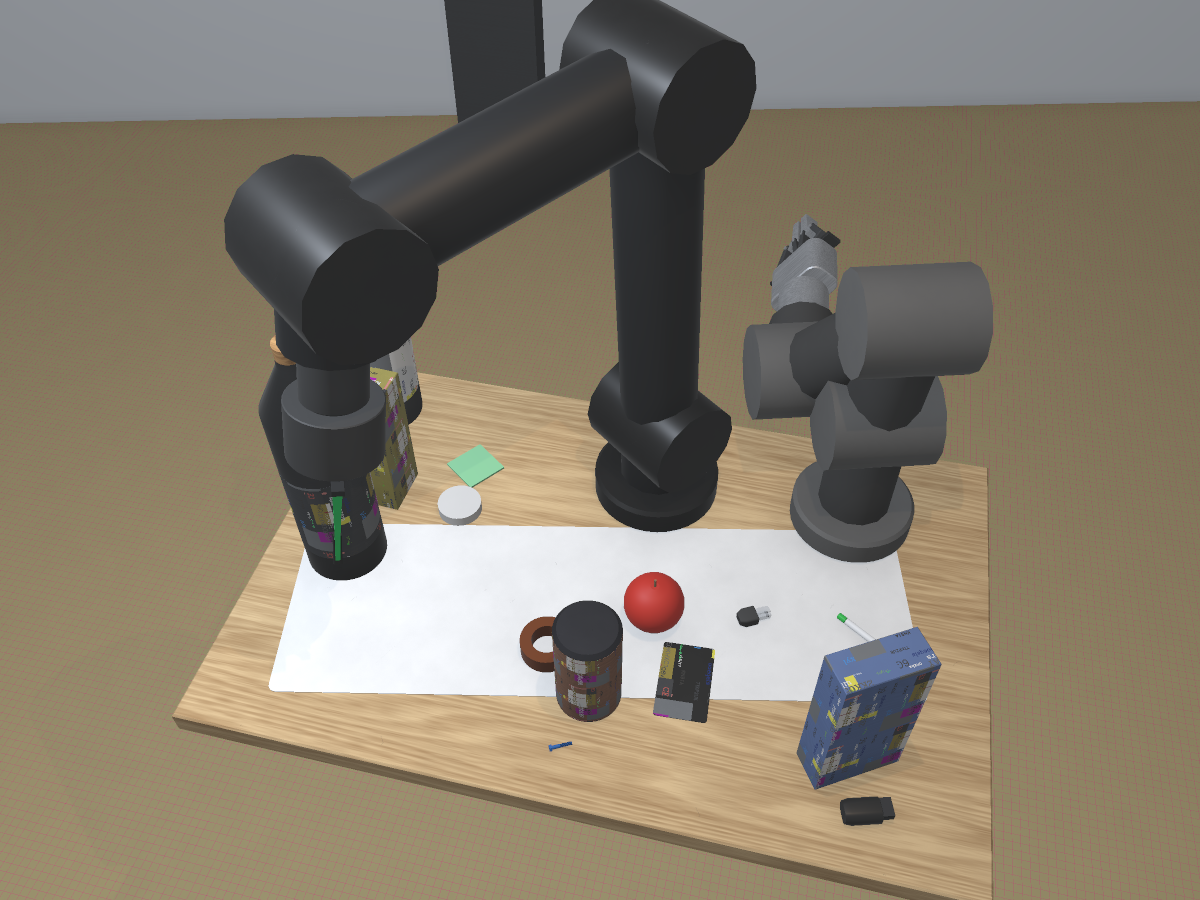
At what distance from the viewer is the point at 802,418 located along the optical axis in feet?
7.855

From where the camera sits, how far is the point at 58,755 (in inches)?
72.53

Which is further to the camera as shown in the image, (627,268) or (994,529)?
(994,529)

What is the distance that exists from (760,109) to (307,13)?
4.576 ft

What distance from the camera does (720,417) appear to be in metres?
1.125

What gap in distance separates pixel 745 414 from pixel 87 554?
4.699 ft

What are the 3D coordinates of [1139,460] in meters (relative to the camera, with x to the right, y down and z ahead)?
(1.183, 0.023, 2.304)

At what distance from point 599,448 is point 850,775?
19.29 inches

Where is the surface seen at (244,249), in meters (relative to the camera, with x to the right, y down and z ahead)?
(-0.253, -0.143, 0.747)

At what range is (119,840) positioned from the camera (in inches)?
68.49

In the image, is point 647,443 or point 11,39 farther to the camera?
point 11,39

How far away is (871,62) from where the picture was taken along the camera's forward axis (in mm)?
3212

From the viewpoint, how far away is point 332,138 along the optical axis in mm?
3208

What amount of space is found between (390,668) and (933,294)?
25.37 inches

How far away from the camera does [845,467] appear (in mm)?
1076

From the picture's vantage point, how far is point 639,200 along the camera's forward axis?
89.5 cm

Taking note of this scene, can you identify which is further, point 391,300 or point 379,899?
point 379,899
